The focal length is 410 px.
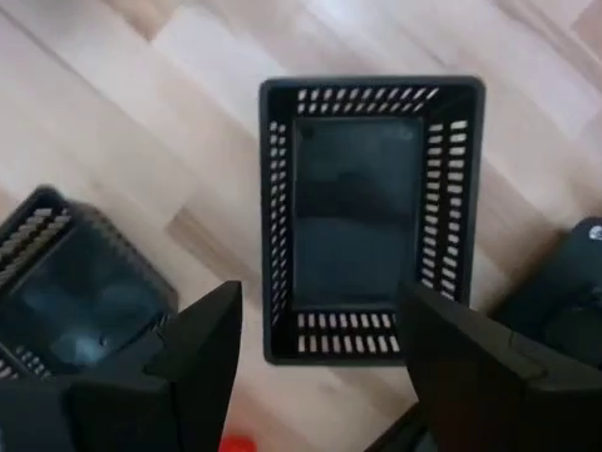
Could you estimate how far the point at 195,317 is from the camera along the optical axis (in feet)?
0.26

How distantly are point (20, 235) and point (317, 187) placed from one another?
0.587ft

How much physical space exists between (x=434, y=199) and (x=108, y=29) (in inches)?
9.21

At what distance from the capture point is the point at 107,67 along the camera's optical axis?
0.26 m

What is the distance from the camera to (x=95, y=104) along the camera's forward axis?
10.19 inches

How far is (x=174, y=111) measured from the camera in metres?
0.26

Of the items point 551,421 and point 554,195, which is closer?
point 551,421

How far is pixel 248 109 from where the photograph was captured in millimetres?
264

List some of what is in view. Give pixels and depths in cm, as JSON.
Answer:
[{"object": "black basket", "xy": [366, 220], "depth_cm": 27.9}]

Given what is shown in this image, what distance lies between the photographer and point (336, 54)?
260mm

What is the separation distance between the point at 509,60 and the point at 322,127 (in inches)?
5.02

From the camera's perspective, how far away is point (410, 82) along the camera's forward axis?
21.1 cm

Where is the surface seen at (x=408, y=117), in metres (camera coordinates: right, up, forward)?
(0.069, 0.070, 0.265)

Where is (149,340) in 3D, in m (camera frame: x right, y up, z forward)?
(-0.026, -0.020, 0.069)

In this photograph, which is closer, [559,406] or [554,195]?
[559,406]

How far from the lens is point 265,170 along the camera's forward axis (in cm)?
21.2

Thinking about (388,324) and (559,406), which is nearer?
(559,406)

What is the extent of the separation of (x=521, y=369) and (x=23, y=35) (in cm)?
31.6
